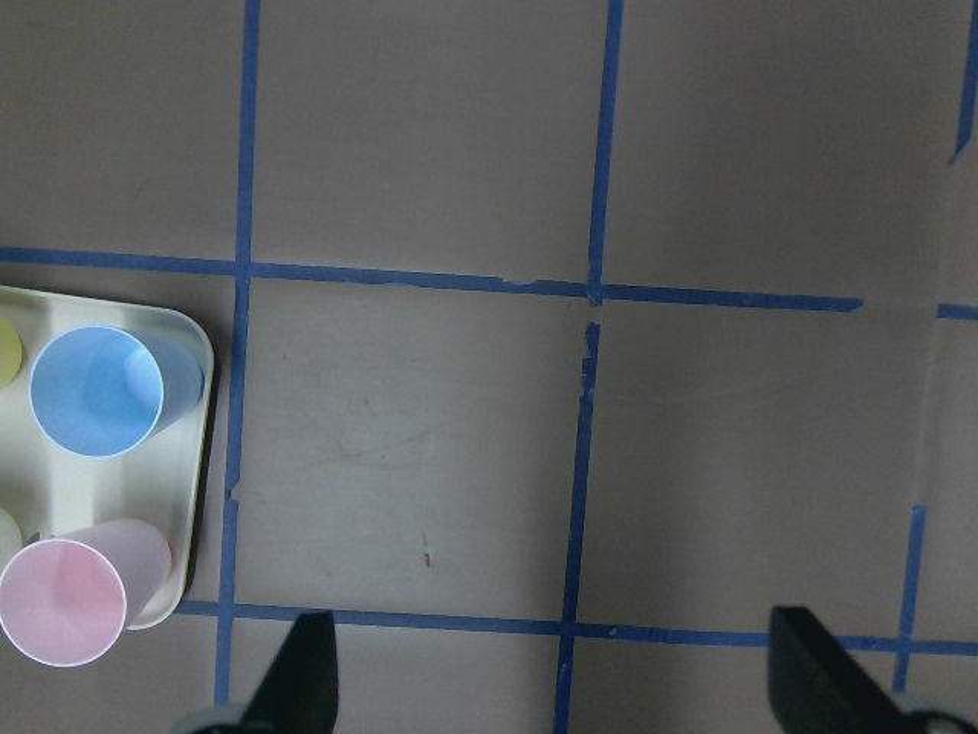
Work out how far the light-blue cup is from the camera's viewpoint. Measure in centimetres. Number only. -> 46.4
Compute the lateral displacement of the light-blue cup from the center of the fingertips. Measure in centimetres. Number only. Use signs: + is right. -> -26.6
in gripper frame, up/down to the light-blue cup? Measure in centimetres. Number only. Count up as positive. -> 1.2
